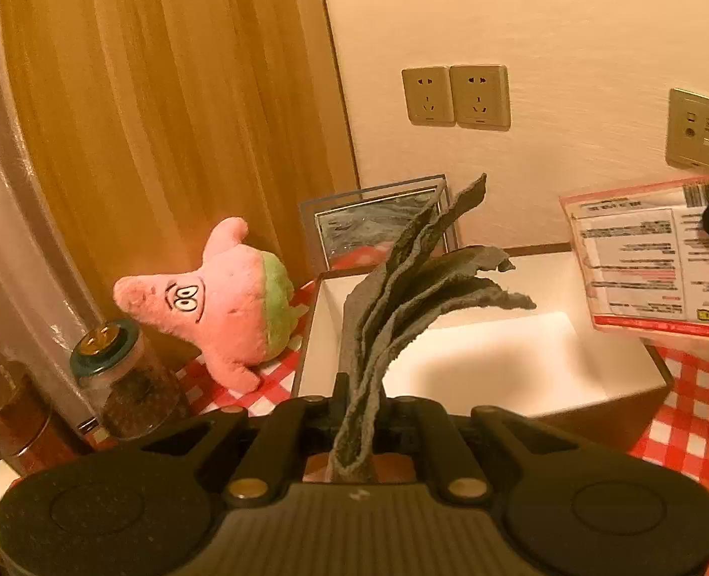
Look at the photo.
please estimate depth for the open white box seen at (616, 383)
32.9 centimeters

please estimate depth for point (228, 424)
8.5 centimeters

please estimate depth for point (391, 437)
9.7 centimeters

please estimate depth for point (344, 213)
52.4 centimeters

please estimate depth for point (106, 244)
39.9 centimeters

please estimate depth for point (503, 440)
7.4 centimeters

